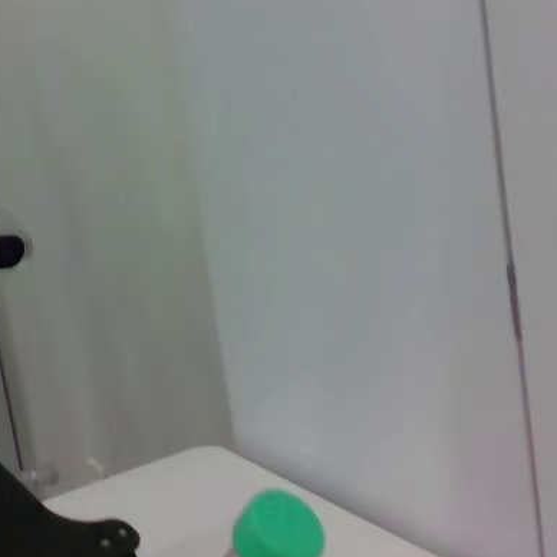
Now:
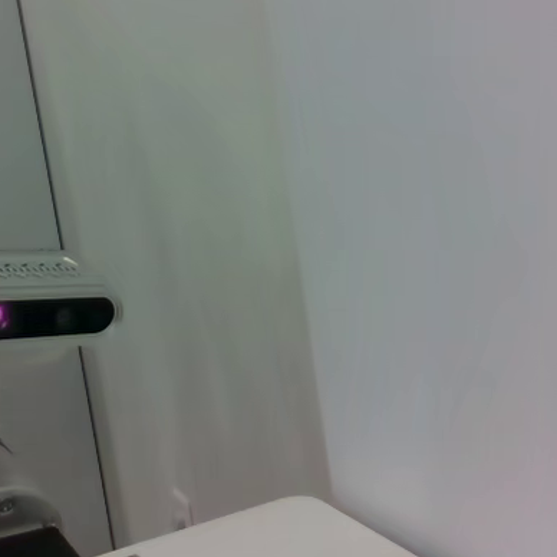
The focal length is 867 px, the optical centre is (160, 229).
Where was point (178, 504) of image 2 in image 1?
[94, 471]
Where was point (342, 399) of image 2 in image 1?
[242, 353]
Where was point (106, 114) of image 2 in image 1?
[17, 89]
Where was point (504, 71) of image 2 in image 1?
[378, 42]
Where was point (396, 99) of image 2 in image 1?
[286, 70]
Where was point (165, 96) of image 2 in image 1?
[75, 71]
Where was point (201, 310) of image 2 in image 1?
[113, 280]
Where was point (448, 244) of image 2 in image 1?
[333, 203]
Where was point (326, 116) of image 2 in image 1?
[224, 87]
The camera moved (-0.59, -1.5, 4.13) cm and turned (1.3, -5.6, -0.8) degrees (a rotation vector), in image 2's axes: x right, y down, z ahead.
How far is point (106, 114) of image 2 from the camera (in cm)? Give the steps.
Same point in image 1: (17, 89)
Lens distortion: small
Without the rotation = (17, 89) rotated by (-1.3, 5.6, 0.8) degrees = (105, 109)
Disparity in y = 109 − 114 = -5 px, too small to triangulate
Depth by eye ≈ 175.1 cm
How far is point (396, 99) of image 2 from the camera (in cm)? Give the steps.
Same point in image 1: (286, 70)
Lens distortion: small
Without the rotation = (286, 70) rotated by (-1.3, 5.6, 0.8) degrees = (376, 90)
Disparity in x = 376 − 396 = -20 px
Pixels from centre = 376 − 160 = 216 px
Depth = (focal length × move right − pixels from centre × move ahead) / disparity = (867 × (-0.59) − 216 × 4.13) / (-20) = (-511.53 − 892.08) / (-20) = -1403.61 / (-20) = 70.2 cm
